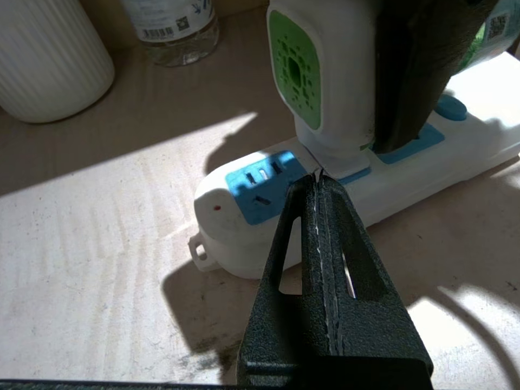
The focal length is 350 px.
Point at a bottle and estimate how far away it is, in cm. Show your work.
Position in the image: (174, 23)
Opposite edges: (136, 33), (218, 33)
Span in the image = 218 - 136 = 82 px
Real span ≈ 6.7 cm
Depth = focal length * real span / span in the image = 350 * 6.7 / 82 = 28.6 cm
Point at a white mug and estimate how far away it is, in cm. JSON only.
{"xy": [25, 45], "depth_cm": 24.1}
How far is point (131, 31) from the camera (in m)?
0.326
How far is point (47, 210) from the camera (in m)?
0.222
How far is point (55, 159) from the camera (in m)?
0.251
